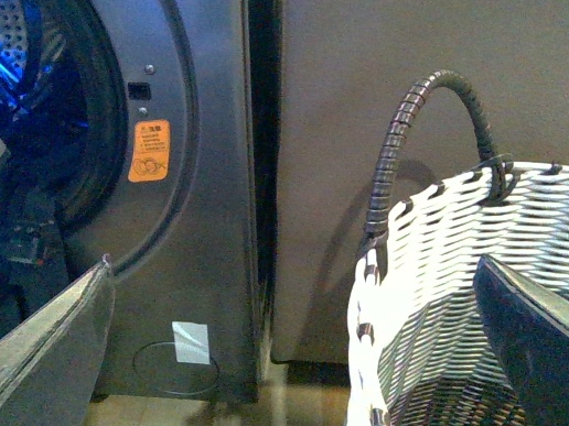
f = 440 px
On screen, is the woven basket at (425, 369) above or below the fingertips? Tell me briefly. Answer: The woven basket at (425, 369) appears below the fingertips in the picture.
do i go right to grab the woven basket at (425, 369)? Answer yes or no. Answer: Yes.
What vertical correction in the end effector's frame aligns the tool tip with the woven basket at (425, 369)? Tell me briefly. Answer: You'd move 30.2 cm down.
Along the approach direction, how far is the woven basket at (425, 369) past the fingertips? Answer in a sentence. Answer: The along-axis distance from the fingertips to the woven basket at (425, 369) works out to 19.0 cm.
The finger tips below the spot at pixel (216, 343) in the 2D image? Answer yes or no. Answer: No.
